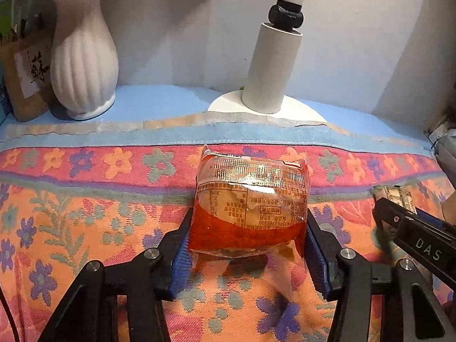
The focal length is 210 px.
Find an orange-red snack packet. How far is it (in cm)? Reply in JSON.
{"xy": [249, 203], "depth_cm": 9.2}
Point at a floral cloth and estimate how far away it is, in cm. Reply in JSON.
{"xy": [74, 207], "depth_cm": 11.6}
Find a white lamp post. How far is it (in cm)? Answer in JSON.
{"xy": [268, 71], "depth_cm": 20.9}
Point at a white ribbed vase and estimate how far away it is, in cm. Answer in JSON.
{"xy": [81, 61], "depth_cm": 14.9}
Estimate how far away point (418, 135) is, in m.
0.377
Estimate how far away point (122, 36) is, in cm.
21.5
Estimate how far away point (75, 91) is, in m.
0.163
